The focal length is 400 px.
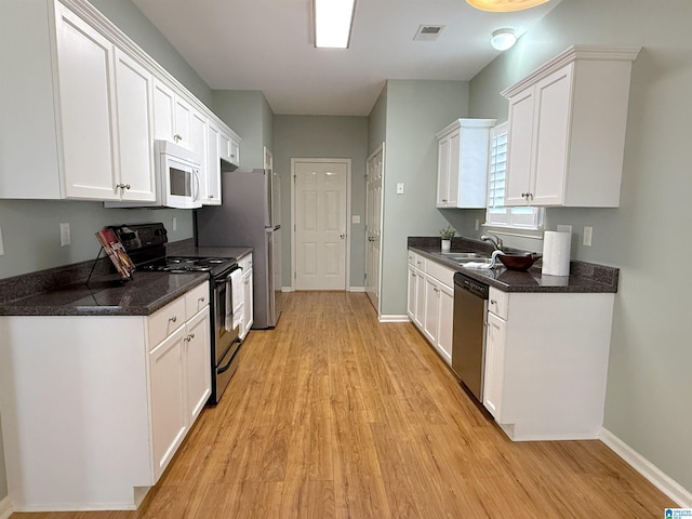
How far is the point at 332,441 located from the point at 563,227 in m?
2.05

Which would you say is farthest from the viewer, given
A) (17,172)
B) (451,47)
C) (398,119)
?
(398,119)

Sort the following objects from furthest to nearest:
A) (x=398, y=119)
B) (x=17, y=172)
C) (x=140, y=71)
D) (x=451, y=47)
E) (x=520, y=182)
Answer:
1. (x=398, y=119)
2. (x=451, y=47)
3. (x=520, y=182)
4. (x=140, y=71)
5. (x=17, y=172)

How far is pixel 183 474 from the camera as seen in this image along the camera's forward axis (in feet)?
6.60

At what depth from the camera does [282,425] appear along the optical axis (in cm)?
247

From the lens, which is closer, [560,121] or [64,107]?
[64,107]

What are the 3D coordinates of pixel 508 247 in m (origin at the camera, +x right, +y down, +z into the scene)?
(1.44, -0.11, 3.55)

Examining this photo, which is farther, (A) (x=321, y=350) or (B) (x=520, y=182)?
(A) (x=321, y=350)

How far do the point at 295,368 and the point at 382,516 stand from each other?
1.73 m

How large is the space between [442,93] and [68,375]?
432cm

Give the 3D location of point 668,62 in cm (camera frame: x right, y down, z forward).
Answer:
(157, -96, 194)

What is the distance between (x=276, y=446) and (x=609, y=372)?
1.95 m

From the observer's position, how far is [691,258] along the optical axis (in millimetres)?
1793

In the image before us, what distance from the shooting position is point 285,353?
3.72 meters

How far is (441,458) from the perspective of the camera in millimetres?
2158

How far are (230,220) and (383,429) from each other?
2.69 m

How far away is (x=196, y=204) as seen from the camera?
3.10 m

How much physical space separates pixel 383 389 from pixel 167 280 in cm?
170

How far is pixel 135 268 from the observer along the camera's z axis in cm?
272

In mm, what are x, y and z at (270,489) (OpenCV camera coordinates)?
(-359, 1096, 1911)

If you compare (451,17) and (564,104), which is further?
(451,17)

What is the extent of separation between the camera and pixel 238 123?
4926 millimetres

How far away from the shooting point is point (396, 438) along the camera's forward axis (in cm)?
235
